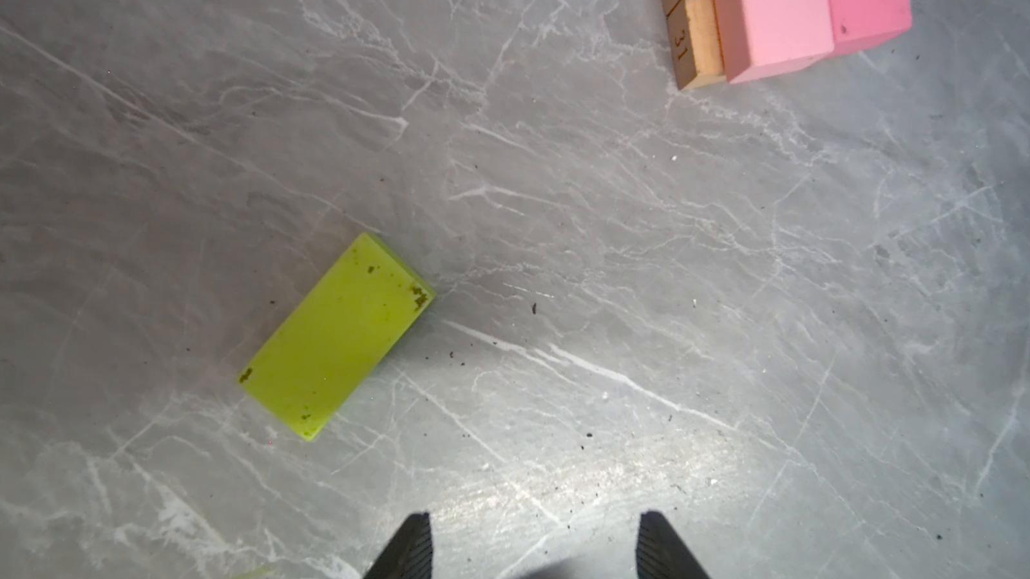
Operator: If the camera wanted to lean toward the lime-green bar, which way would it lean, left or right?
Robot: left
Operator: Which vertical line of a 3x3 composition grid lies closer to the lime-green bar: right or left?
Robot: left
